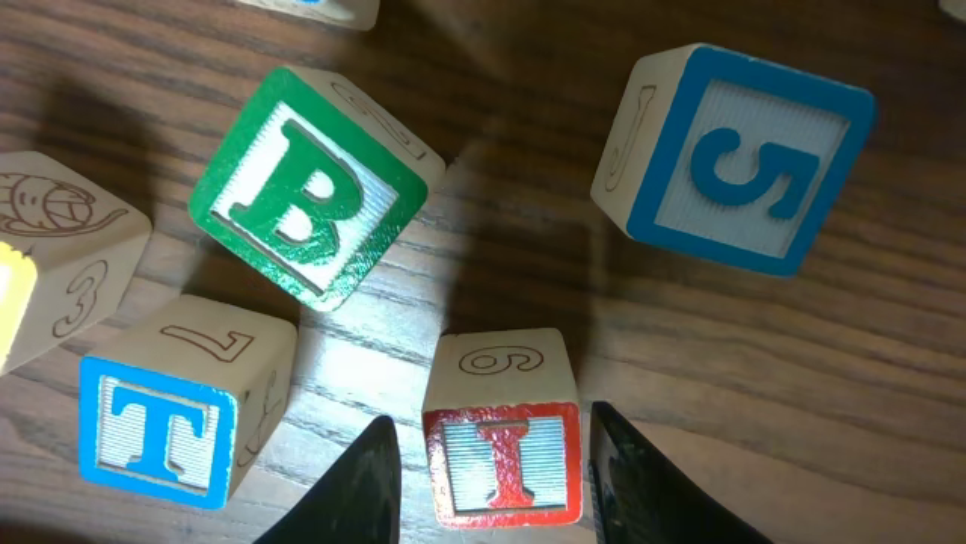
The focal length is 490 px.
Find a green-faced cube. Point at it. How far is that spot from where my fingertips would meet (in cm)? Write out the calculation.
Where the fingertips would meet: pixel (477, 449), depth ~ 9.5 cm
Green-faced cube: pixel (320, 179), depth ~ 7.7 cm
Forward = object depth - fingertip depth = 7.7 - 9.5 = -1.8 cm
Right of the fingertips ~ -2.5 cm
Down from the fingertips ~ -4.9 cm
Total distance = sqrt(forward**2 + right**2 + down**2) = sqrt((-1.8)**2 + (-2.5)**2 + (-4.9)**2) = 5.8 cm
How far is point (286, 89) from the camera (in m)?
0.073
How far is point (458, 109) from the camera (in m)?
0.102
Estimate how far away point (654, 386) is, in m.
0.122
